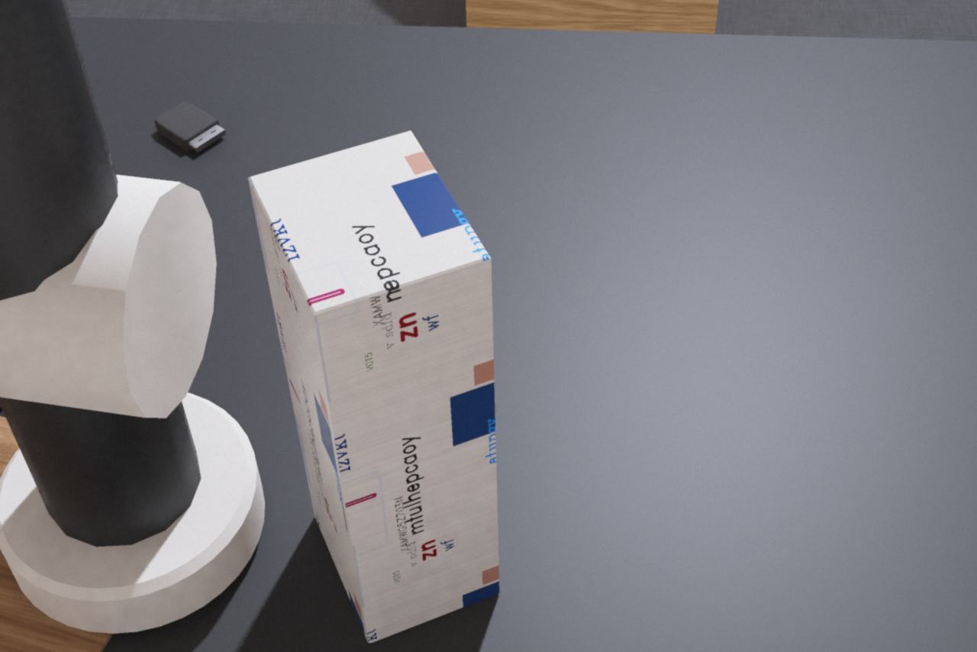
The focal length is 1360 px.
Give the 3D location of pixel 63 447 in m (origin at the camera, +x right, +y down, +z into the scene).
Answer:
(-0.172, 0.049, 0.549)

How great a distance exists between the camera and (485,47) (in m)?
0.910

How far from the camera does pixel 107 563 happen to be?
1.954 feet

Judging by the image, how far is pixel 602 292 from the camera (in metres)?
0.753

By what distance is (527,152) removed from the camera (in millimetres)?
836

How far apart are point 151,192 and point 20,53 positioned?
8.9 cm

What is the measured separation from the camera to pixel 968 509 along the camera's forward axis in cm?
65.0

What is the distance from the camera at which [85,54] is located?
35.94 inches

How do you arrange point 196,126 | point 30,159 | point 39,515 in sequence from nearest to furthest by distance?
point 30,159, point 39,515, point 196,126

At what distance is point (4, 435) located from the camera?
0.690 metres

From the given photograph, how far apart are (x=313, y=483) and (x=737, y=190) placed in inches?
13.20

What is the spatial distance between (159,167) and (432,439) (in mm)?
385

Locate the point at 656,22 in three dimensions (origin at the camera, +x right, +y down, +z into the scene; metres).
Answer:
(0.286, -0.519, 2.322)

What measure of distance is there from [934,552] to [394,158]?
1.062 ft

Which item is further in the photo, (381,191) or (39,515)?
(39,515)

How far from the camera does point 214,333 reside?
73.8cm

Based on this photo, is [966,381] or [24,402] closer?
[24,402]
